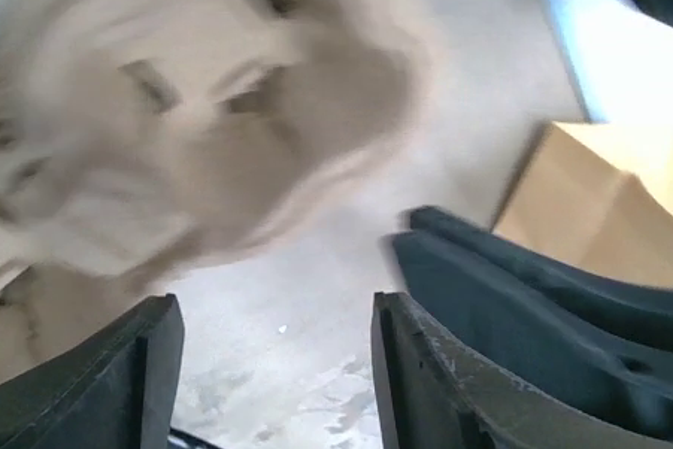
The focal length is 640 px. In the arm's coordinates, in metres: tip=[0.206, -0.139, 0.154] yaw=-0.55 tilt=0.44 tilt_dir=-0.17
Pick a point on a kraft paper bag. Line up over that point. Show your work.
Kraft paper bag: at (634, 206)
Where the gripper would land: (191, 141)
Error right in the image ≈ 0.217 m
Error up in the image ≈ -0.091 m
Image right, in the arm's axes = (cos(yaw), sin(yaw)) = (cos(-0.55), sin(-0.55)) = (0.853, -0.523)
Image up, in the arm's axes = (-sin(yaw), cos(yaw)) = (0.523, 0.853)
Move = error right × image right + error up × image up = 0.217 × (0.853, -0.523) + (-0.091) × (0.523, 0.853) = (0.138, -0.191) m
Goal = tip + move = (0.206, -0.139) + (0.138, -0.191) = (0.344, -0.330) m
Distance to move = √(0.138² + (-0.191)²) = 0.236 m
Lined up before moving (within 0.02 m)? 0.236 ≥ 0.02, so no
